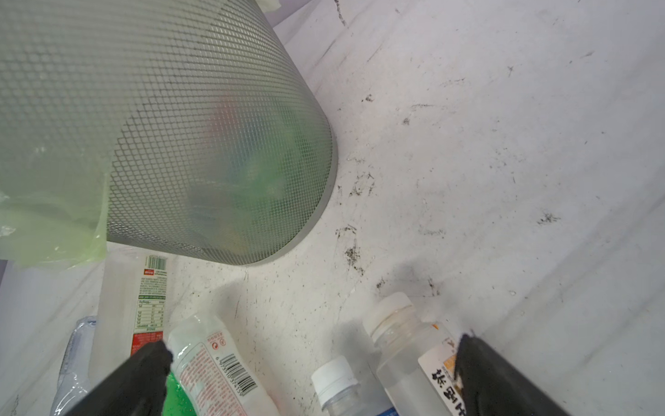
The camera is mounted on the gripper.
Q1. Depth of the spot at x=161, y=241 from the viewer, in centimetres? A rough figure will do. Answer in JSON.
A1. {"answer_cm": 23}

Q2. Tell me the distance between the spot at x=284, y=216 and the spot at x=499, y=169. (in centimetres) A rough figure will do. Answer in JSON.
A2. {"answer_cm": 19}

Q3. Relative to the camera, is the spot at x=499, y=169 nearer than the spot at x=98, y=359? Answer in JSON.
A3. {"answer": true}

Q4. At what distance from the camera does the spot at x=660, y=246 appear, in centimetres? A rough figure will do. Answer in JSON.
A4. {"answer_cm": 22}

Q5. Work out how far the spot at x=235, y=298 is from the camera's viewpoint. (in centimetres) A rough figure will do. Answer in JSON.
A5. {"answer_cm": 34}

